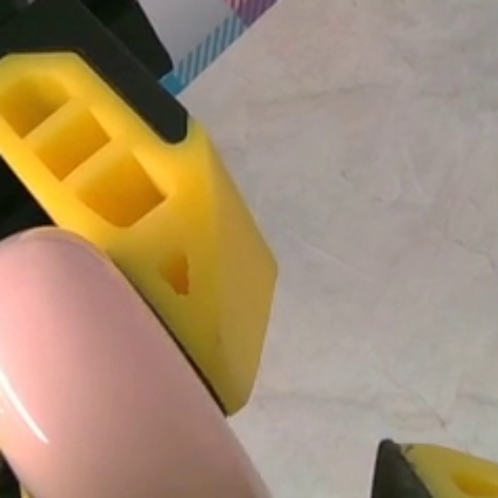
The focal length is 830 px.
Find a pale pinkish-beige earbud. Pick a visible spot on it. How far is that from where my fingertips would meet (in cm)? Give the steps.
Where the fingertips would meet: at (196, 488), depth ≈ 9.3 cm
Pale pinkish-beige earbud: at (101, 417), depth ≈ 8.4 cm
Forward = object depth − fingertip depth = 8.4 − 9.3 = -0.9 cm
Right of the fingertips ≈ -1.0 cm
Down from the fingertips ≈ -1.1 cm
Distance = √(forward² + right² + down²) = √((-0.9)² + (-1.0)² + (-1.1)²) = 1.7 cm
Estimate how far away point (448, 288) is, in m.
0.482
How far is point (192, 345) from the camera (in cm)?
10.6
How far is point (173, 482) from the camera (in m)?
0.083
